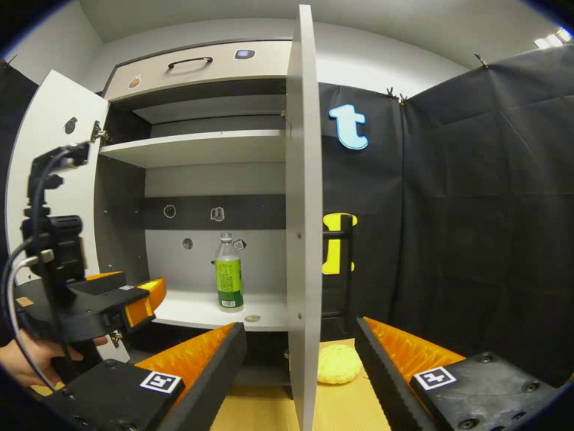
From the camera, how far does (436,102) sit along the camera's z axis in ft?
2.98

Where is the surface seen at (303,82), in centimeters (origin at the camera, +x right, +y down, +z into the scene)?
(1.5, -14.8, 19.9)

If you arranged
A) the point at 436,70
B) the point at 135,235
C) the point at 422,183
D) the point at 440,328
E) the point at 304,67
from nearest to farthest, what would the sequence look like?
the point at 304,67 → the point at 135,235 → the point at 440,328 → the point at 422,183 → the point at 436,70

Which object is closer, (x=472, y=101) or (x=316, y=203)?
(x=316, y=203)

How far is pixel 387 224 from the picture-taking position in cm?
117.5

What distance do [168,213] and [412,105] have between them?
1.39 meters

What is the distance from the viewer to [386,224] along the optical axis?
1.17 meters

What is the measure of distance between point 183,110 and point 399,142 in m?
1.13

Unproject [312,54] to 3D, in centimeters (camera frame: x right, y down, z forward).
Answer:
(2.5, -19.6, 20.0)

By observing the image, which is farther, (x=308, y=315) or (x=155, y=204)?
(x=155, y=204)

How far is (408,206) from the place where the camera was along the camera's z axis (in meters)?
1.15

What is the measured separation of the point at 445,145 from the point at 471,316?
0.89 metres

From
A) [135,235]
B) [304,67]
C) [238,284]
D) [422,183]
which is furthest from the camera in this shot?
[422,183]

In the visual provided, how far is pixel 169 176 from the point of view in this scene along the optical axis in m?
0.75

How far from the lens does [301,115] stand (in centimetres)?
21.1

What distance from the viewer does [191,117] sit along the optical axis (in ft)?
2.29

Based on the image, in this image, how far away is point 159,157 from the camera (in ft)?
1.98

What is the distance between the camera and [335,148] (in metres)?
1.13

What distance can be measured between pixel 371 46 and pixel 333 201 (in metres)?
1.46

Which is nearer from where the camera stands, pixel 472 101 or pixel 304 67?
pixel 304 67

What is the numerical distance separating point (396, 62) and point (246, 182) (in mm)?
1639

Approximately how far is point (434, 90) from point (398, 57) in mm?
800

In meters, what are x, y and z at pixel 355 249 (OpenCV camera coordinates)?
(0.340, 0.192, 1.141)
